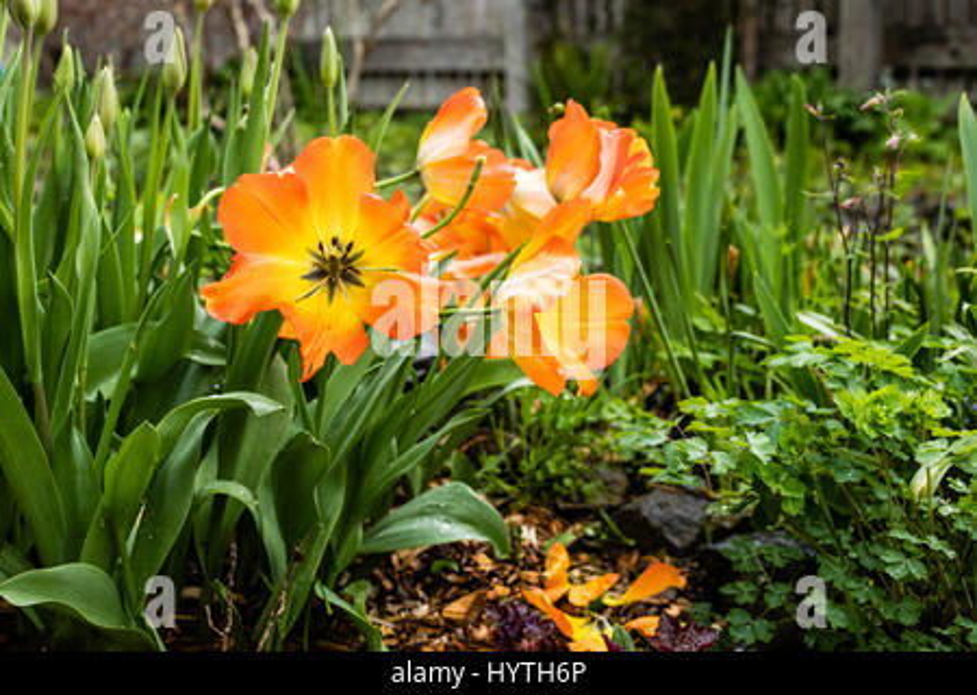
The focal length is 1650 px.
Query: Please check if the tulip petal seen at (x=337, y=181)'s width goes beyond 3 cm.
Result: yep
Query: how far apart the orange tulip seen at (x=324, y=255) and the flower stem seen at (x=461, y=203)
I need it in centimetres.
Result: 7.7 cm
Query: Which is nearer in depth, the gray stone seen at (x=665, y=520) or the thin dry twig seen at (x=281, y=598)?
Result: the thin dry twig
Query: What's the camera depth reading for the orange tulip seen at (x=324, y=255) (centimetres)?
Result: 87.0 cm
